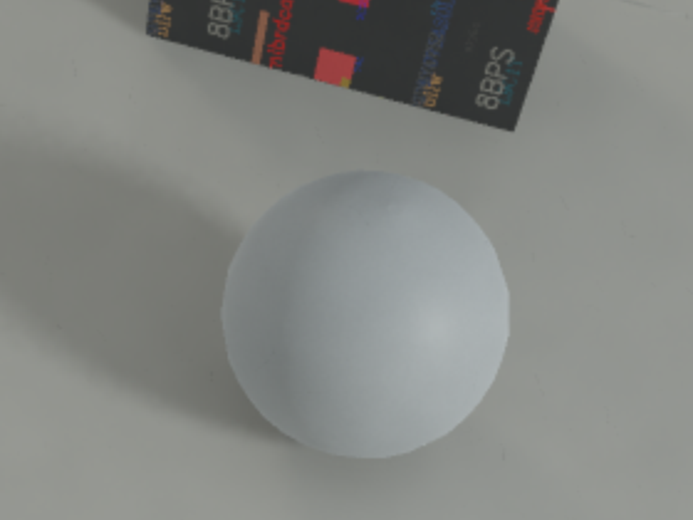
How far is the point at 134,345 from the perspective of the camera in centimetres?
31.9

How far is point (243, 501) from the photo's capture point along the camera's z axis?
0.295 m

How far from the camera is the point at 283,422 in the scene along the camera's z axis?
0.286 meters

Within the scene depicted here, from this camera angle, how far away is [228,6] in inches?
15.14
